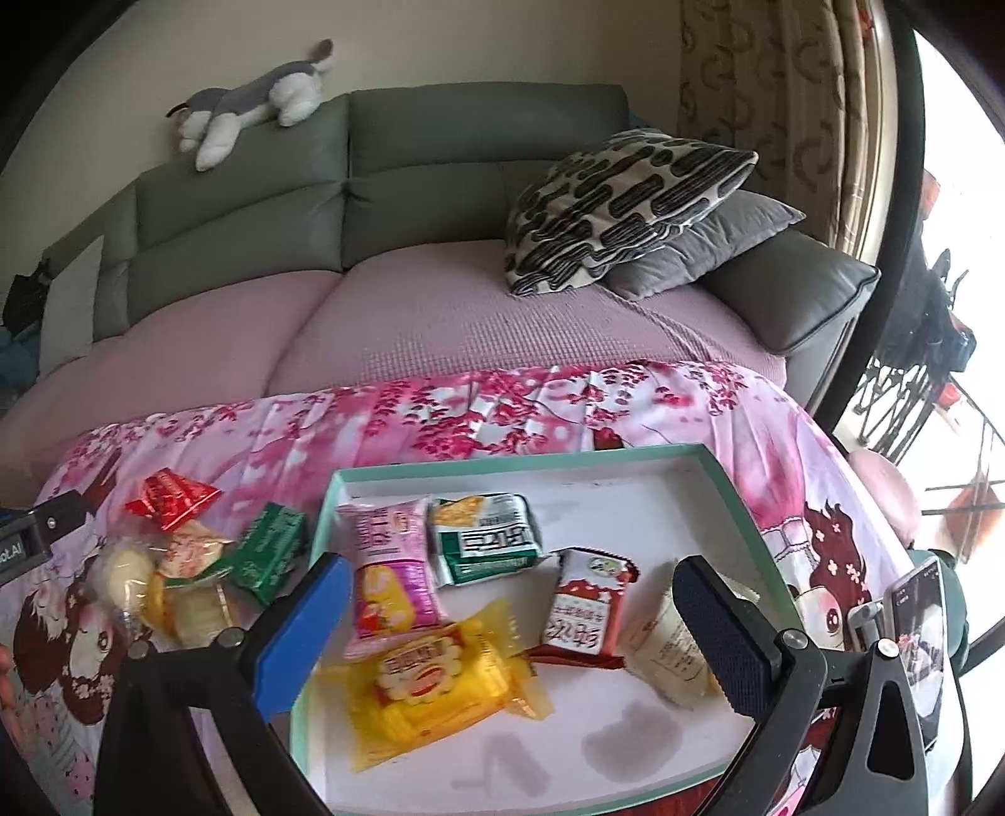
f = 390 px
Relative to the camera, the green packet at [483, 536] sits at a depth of 22.8 cm.
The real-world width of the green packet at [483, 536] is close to 6.5 cm.
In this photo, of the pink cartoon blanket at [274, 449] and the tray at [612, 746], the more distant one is the pink cartoon blanket.
